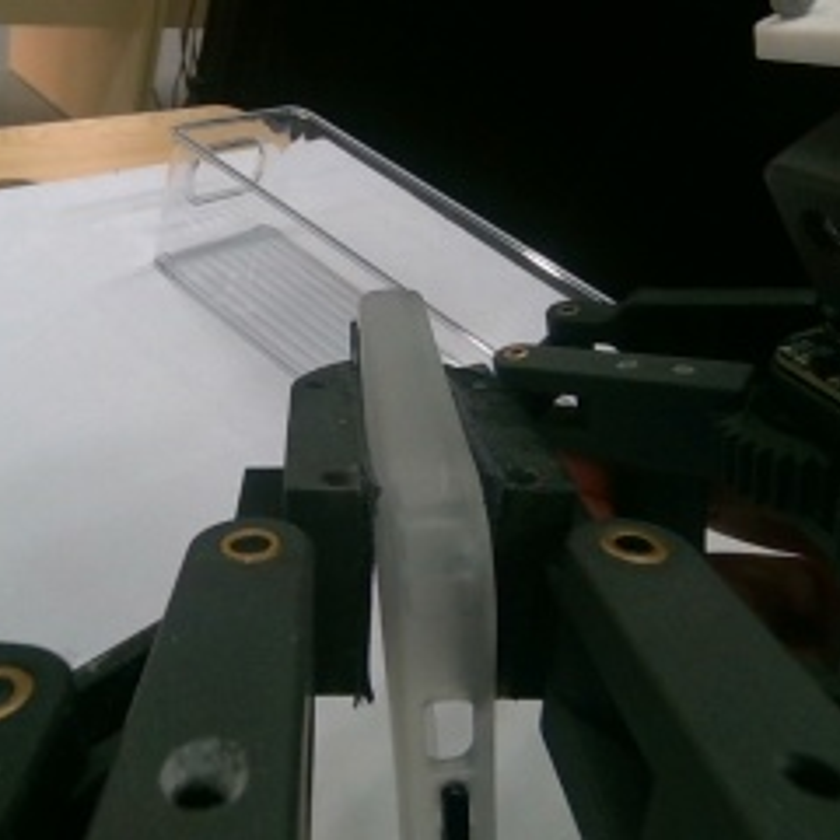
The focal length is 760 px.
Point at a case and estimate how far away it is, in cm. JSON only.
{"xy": [411, 439], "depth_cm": 8.9}
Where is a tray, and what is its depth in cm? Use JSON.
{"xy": [309, 264], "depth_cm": 43.6}
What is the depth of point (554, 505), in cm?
7.9
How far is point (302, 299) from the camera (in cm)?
40.9
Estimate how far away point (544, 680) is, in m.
0.08
